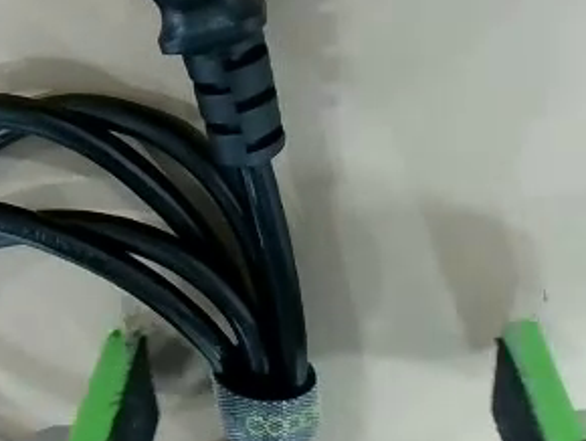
Work out how far point (562, 310) is from the camera's viewpoint.
Answer: The camera sees point (562, 310) at a depth of 6.0 in.
Work out how far point (348, 166) is from the camera's viewpoint.
Answer: The camera sees point (348, 166) at a depth of 5.3 in.
Work out how far point (118, 413) is from the camera's viewpoint.
Answer: The camera sees point (118, 413) at a depth of 4.9 in.
Work out how far point (124, 37) is from the camera's viewpoint.
Answer: The camera sees point (124, 37) at a depth of 4.8 in.
Work out how far point (502, 300) is from the camera's viewpoint.
Answer: The camera sees point (502, 300) at a depth of 5.9 in.
Work out how far point (510, 431) is from the camera's viewpoint.
Answer: The camera sees point (510, 431) at a depth of 5.2 in.
